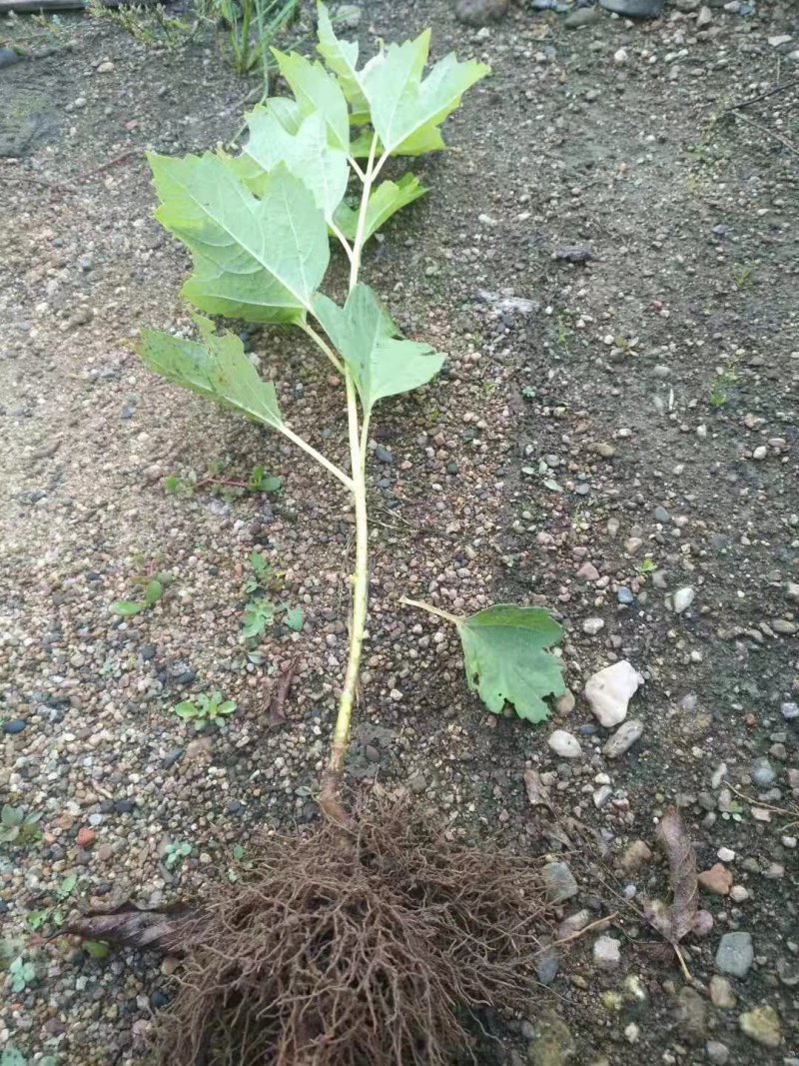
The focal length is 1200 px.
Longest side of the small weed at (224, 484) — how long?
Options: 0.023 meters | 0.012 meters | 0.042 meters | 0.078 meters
0.078 meters

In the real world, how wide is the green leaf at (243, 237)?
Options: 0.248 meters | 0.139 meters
0.139 meters

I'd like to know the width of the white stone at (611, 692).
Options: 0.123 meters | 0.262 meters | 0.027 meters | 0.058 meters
0.027 meters

